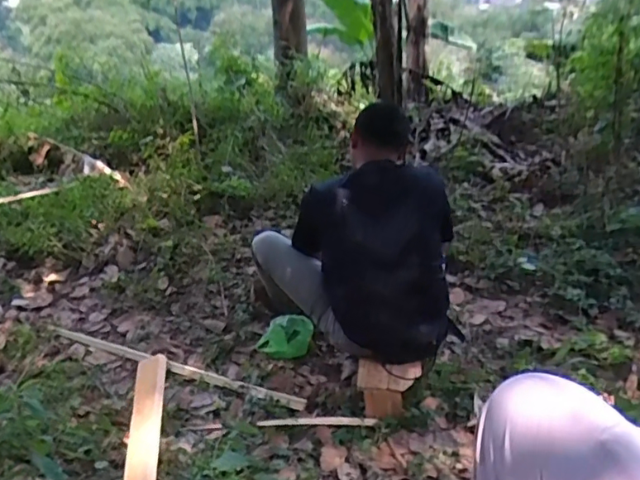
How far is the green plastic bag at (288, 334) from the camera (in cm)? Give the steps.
Endpoints: (259, 340), (311, 340)
Real size ~ 19.2 cm
Apparent size = 311 - 259 = 52 px
Focal length ~ 540 px
Depth = focal length * real size / apparent size = 540 * 19.2 / 52 = 199.4 cm
